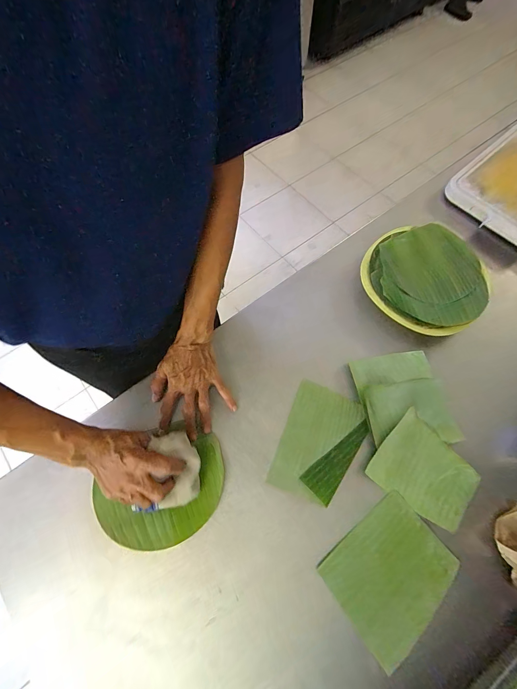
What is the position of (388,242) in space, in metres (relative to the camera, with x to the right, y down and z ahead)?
(0.272, -0.213, 0.627)

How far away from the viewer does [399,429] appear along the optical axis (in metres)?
0.508

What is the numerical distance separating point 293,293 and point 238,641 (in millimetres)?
555

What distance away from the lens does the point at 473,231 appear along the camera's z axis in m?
0.725

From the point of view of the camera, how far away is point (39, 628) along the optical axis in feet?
1.340

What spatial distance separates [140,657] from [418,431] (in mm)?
517

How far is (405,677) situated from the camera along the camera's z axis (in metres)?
0.385

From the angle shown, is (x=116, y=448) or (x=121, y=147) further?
(x=116, y=448)

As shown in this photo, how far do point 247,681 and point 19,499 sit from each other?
1.371ft

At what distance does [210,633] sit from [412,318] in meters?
0.579

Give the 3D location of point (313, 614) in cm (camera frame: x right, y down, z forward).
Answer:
(7.6, 37.5, 41.5)

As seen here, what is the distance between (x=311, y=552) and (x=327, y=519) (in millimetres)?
52

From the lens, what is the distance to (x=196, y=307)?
19.01 inches

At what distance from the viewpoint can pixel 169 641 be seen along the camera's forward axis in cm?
40.6

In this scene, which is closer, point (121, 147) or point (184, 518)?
point (121, 147)

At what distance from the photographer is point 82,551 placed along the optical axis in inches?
17.53

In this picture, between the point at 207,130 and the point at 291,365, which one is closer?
the point at 207,130

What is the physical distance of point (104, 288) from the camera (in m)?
0.424

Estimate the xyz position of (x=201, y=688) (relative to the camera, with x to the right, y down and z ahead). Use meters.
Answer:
(-0.074, 0.444, 0.387)

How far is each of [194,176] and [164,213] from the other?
0.063 metres

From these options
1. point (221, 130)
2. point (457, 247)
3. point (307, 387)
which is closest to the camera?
point (221, 130)

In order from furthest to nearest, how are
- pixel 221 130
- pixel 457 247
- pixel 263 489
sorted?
pixel 457 247 → pixel 263 489 → pixel 221 130

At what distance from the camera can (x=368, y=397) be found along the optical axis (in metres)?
0.529
